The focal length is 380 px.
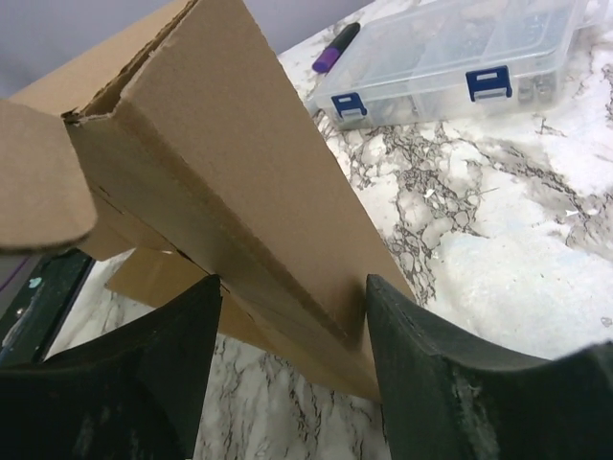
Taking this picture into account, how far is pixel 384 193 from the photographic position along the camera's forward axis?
0.946 feet

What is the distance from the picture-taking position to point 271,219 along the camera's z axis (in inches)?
4.28

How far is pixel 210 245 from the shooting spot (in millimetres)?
110

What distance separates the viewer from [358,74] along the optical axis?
33.8 cm

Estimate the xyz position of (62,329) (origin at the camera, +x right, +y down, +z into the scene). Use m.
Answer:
(-0.264, 0.103, 0.397)

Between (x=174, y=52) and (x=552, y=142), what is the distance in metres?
0.245

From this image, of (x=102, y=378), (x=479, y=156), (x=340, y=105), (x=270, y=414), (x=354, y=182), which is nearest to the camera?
(x=102, y=378)

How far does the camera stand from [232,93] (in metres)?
0.101

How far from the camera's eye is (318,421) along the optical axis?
19.9cm

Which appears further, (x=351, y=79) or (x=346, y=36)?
(x=346, y=36)

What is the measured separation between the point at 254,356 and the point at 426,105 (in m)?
0.234

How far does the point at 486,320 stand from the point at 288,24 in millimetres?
634

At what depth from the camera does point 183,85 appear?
8.7cm

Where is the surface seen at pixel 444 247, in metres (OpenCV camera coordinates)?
(0.083, 0.009, 0.230)

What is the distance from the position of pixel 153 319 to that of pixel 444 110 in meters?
0.280

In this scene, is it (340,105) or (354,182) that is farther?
(340,105)

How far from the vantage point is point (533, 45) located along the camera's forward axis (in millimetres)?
242

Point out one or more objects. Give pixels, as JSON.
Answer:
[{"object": "clear case", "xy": [460, 48]}]
